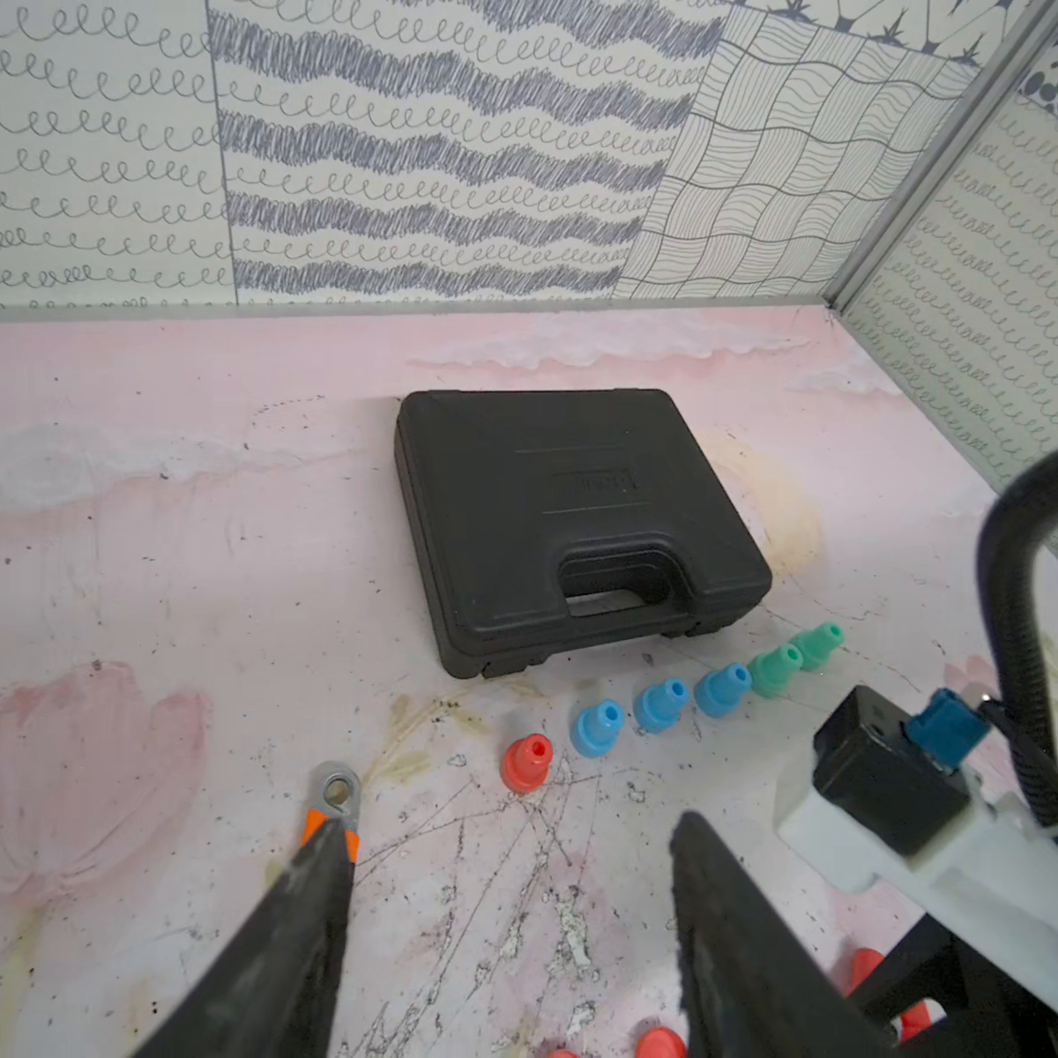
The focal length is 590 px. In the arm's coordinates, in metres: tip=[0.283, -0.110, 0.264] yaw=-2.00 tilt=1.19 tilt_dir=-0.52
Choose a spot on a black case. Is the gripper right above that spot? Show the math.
Black case: pixel (562, 494)
Going straight down, the gripper lands at: (387, 990)
Gap right in the image ≈ 0.076 m
Gap up in the image ≈ 0.247 m
Image right, in the arm's axes = (cos(yaw), sin(yaw)) = (cos(-2.00), sin(-2.00)) = (-0.416, -0.909)
Image up, in the arm's axes = (-sin(yaw), cos(yaw)) = (0.909, -0.416)
Move = gap right × image right + gap up × image up = 0.076 × (-0.416, -0.909) + 0.247 × (0.909, -0.416) = (0.193, -0.172) m
Goal = tip + move = (0.283, -0.110) + (0.193, -0.172) = (0.476, -0.282) m
Length of the move = √(0.193² + (-0.172)²) = 0.259 m
Lined up (within 0.02 m)? 0.259 ≥ 0.02, so no
